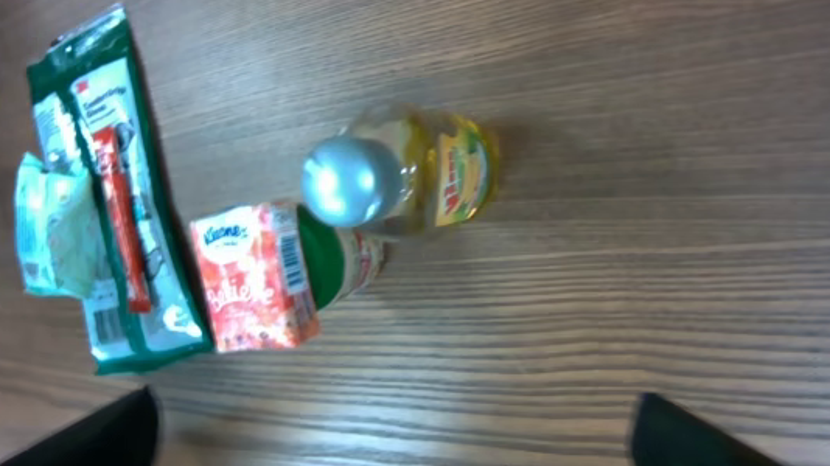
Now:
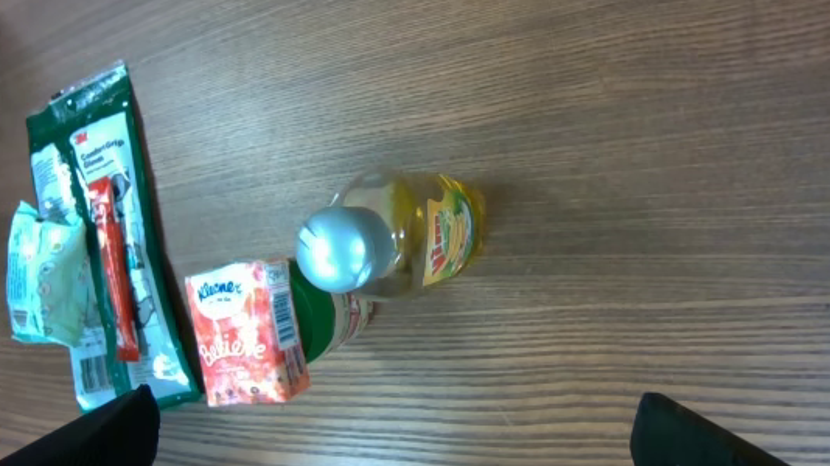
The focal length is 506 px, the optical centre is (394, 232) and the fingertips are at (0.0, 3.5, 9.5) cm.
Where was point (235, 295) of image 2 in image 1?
[241, 239]
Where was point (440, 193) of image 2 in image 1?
[454, 129]
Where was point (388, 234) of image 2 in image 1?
[398, 168]
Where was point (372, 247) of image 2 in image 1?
[381, 180]
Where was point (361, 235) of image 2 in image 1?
[370, 166]
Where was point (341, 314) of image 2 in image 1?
[351, 260]
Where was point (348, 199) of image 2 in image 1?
[357, 131]
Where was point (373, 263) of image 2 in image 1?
[383, 196]
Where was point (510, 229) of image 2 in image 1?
[527, 172]
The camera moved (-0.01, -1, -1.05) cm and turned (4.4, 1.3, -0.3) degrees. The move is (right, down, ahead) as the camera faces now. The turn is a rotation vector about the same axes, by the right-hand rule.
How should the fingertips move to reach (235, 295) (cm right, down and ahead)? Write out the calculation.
In image 1: (241, 239)
Lens distortion: small
Without the rotation = (241, 239) rotated by (-4.4, -1.3, 0.3) degrees = (228, 277)
Disparity in y = 277 - 295 = -18 px
Pixels from centre = 277 - 232 = 45 px
Depth = (focal length · move down - pixels from centre · move ahead) / disparity = (506 · (-1) - 45 · (-1.05)) / (-18) = (-506 - (-47.25)) / (-18) = -458.75 / (-18) = 25.5 cm
Right of the camera = (x - centre x) · depth / focal length = (235 - 394) · 25.5 / 506 = -8.0 cm
Down from the camera = (y - centre y) · depth / focal length = (295 - 232) · 25.5 / 506 = 3.2 cm
From the fingertips = (right, down, depth) - fingertips = (-8.0, 3.2, 25.5) - (0.0, 3.5, 9.5) = (-8.0, -0.3, 16.0) cm
Is that point where the fingertips would close? no
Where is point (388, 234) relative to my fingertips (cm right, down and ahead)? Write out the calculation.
In image 1: (398, 168)
Lens distortion: small
Without the rotation = (398, 168) rotated by (-4.4, -1.3, 0.3) degrees = (387, 207)
Disparity in y = 207 - 234 = -27 px
Pixels from centre = 207 - 232 = -25 px
Depth = (focal length · move down - pixels from centre · move ahead) / disparity = (506 · (-1) - (-25) · (-1.05)) / (-27) = (-506 - 26.25) / (-27) = -532.25 / (-27) = 19.7 cm
Right of the camera = (x - centre x) · depth / focal length = (388 - 394) · 19.7 / 506 = -0.2 cm
Down from the camera = (y - centre y) · depth / focal length = (234 - 232) · 19.7 / 506 = 0.1 cm
From the fingertips = (right, down, depth) - fingertips = (-0.2, 0.1, 19.7) - (0.0, 3.5, 9.5) = (-0.2, -3.4, 10.2) cm
Is that point where the fingertips would close? no
